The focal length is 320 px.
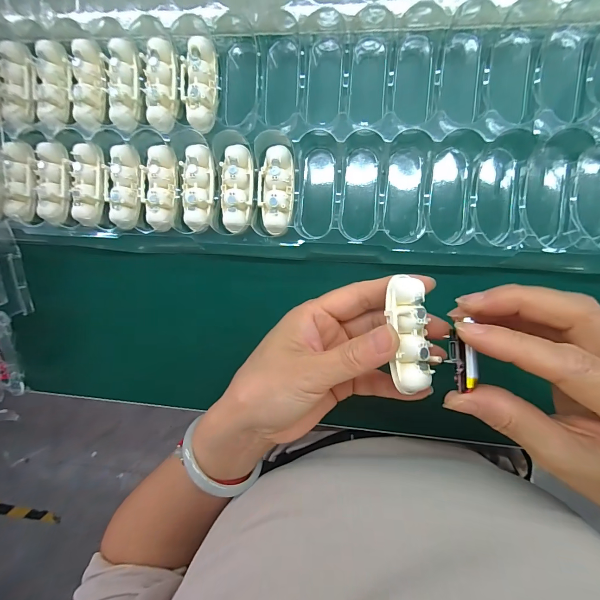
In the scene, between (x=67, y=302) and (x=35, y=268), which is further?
(x=67, y=302)

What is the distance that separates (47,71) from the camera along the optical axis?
0.824ft

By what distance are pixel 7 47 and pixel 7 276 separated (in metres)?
0.178

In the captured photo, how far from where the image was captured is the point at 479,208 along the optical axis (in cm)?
23.3

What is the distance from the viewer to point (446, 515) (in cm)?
17.9

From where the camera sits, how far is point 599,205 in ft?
0.732

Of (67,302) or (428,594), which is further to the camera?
(67,302)

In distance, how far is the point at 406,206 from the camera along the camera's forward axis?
0.783ft

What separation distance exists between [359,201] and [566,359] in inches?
6.38

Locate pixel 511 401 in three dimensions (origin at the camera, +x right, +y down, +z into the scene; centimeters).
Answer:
(9.9, 4.8, 15.2)

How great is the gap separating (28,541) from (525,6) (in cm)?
213.1

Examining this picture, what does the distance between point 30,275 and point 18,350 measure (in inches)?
2.49

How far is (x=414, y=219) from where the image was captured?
0.780 ft

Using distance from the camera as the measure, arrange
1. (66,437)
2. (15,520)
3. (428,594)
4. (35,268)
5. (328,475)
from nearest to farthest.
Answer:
(428,594)
(328,475)
(35,268)
(66,437)
(15,520)

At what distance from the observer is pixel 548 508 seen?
18.3cm

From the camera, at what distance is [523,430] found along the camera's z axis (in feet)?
0.493

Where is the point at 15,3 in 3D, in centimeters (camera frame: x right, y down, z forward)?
(-23.4, -24.3, 26.6)

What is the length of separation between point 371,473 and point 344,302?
12.4cm

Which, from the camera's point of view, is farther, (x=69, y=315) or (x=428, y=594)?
(x=69, y=315)

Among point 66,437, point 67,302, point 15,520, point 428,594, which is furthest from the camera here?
point 15,520

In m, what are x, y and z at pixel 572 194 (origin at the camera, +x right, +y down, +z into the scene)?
(0.185, -0.071, 0.219)

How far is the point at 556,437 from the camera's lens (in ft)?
0.485

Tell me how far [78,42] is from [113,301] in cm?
21.3
